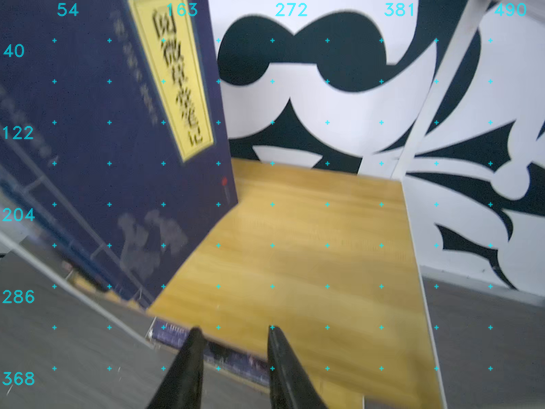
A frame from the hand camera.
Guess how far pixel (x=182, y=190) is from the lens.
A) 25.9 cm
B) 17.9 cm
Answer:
B
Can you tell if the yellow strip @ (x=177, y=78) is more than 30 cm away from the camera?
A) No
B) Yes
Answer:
A
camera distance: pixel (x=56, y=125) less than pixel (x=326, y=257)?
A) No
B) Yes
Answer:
B
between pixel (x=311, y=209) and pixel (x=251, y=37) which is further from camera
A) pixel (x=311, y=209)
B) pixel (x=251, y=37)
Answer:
B
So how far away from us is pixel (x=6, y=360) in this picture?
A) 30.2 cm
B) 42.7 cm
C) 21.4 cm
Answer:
A
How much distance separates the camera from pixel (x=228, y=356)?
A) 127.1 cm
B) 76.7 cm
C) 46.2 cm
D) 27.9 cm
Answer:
D
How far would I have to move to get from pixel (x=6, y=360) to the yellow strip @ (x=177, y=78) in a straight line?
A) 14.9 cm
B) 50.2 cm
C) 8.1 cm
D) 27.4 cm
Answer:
B
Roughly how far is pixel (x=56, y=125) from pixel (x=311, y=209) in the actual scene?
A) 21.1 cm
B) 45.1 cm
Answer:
A
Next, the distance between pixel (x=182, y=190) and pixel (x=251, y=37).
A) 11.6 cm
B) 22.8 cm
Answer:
B
